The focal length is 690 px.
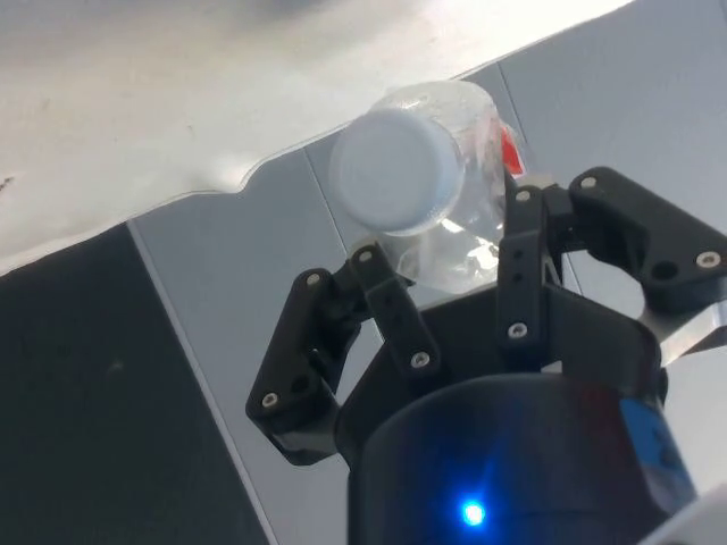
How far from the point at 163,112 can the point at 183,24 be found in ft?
0.390

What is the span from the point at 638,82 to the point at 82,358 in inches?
41.61

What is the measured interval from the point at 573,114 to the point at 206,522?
1000 millimetres

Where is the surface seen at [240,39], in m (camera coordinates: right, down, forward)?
(-0.048, -0.094, 0.266)

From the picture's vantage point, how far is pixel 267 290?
134.1 centimetres

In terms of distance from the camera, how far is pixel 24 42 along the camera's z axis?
187 millimetres

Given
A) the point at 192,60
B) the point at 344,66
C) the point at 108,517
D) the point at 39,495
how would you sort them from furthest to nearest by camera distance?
the point at 108,517
the point at 39,495
the point at 344,66
the point at 192,60

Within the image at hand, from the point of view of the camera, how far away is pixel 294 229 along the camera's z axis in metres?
1.301

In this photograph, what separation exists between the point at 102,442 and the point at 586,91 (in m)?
1.022

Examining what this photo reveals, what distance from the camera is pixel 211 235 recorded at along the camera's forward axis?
1343mm

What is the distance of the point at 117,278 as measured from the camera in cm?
127.2

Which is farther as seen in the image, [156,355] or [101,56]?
[156,355]

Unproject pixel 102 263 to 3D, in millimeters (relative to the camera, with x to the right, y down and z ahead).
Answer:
(-474, -38, 1253)

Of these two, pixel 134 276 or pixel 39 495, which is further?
pixel 134 276

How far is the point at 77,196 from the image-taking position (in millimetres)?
485

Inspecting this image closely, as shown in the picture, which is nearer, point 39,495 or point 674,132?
point 39,495

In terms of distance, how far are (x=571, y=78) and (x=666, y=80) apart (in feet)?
0.511

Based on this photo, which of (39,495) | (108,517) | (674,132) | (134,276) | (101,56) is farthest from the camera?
(134,276)

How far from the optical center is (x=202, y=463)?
1.313 metres

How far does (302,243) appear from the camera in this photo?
4.280 ft

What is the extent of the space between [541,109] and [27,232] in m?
0.945

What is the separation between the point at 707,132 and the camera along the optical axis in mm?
1206

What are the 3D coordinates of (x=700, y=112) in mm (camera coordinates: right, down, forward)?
(576, -296, 1201)
